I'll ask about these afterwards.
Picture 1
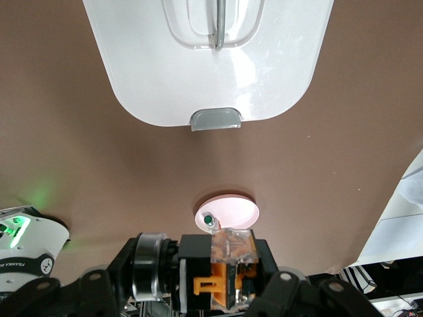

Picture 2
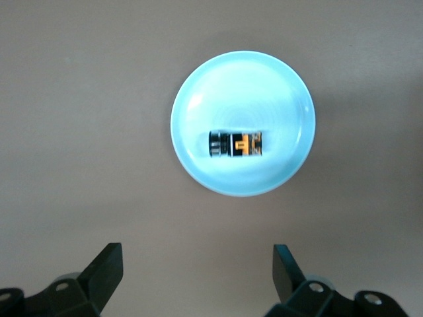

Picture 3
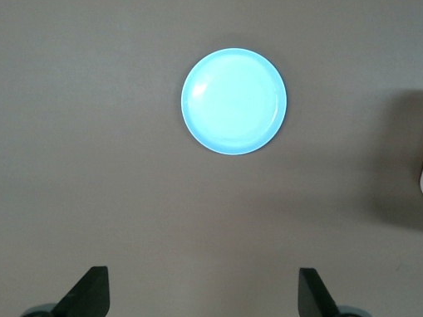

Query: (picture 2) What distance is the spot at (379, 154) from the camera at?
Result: 35.2 cm
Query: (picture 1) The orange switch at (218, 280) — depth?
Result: 12.3 cm
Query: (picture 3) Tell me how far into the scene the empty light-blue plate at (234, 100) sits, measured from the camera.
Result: 58.0 cm
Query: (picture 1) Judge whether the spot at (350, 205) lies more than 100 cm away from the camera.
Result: no
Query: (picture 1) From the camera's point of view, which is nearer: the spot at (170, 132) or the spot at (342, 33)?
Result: the spot at (342, 33)
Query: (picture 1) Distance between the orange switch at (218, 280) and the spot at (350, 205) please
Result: 78.3 cm
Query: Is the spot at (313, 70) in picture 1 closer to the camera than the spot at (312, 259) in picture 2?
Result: yes
